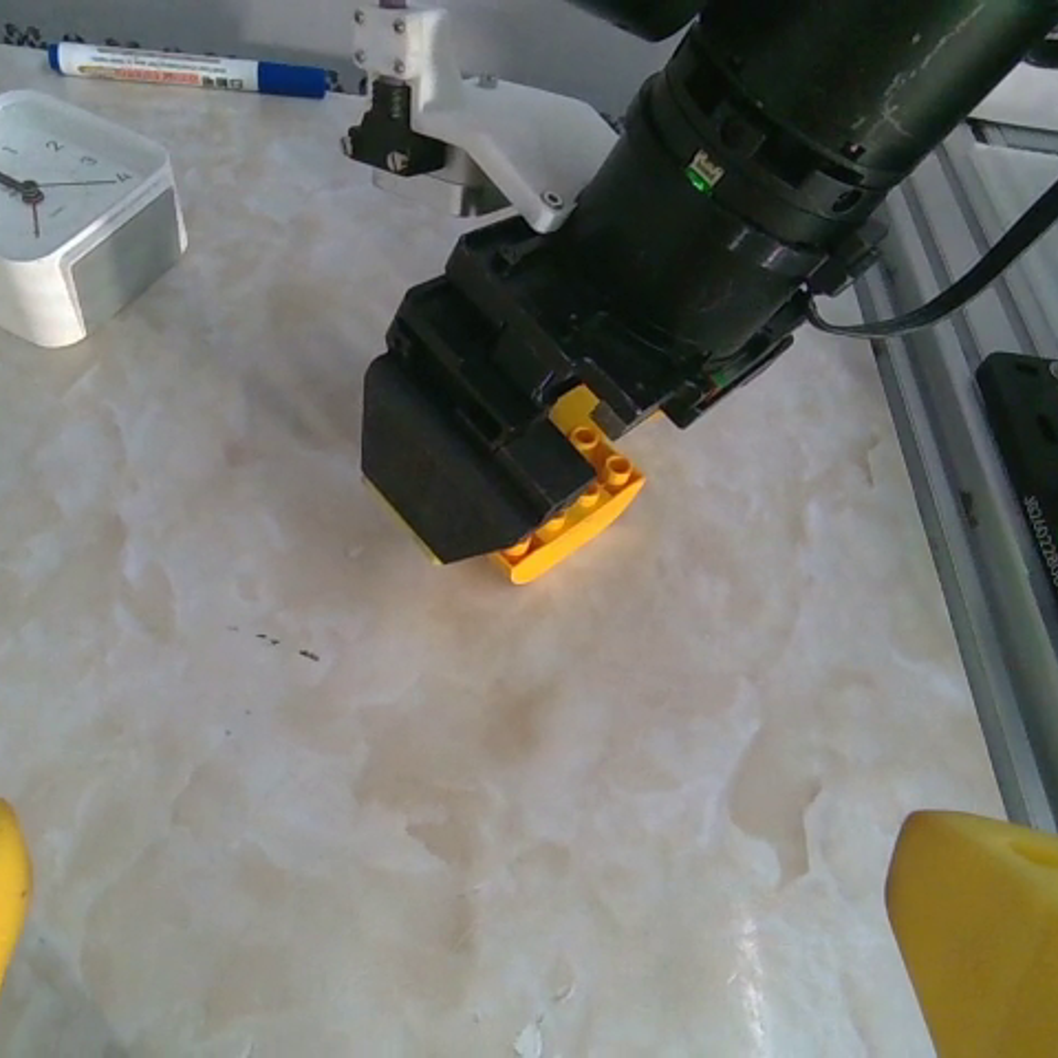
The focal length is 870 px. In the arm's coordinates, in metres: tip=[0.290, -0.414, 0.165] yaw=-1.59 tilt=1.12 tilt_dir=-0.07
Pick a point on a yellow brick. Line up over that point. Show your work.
Yellow brick: at (589, 519)
Where the gripper would land: (389, 1043)
Offset right in the picture ≈ 0.056 m
Offset up in the picture ≈ 0.150 m
Picture right, in the arm's axes = (cos(yaw), sin(yaw)) = (cos(-1.59), sin(-1.59)) = (-0.019, -1.000)
Picture up, in the arm's axes = (-sin(yaw), cos(yaw)) = (1.000, -0.019)
Move = offset right × picture right + offset up × picture up = 0.056 × (-0.019, -1.000) + 0.150 × (1.000, -0.019) = (0.149, -0.059) m
New position = tip + move = (0.290, -0.414) + (0.149, -0.059) = (0.439, -0.473) m
Length of the move = √(0.149² + (-0.059)²) = 0.160 m
Lined up already (within 0.02 m)? 0.160 ≥ 0.02, so no
